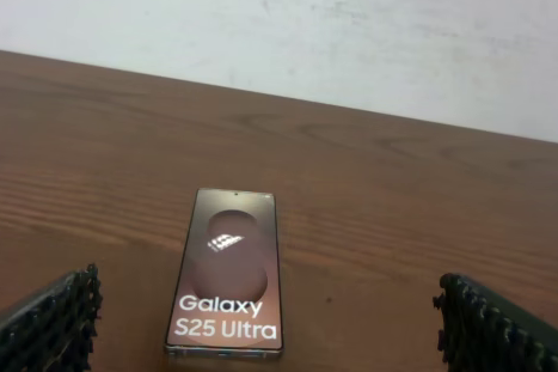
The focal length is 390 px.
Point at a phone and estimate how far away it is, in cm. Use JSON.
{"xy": [226, 300], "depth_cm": 27.2}
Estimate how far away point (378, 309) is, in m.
0.301
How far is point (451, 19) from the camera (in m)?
0.555
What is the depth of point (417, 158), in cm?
52.1
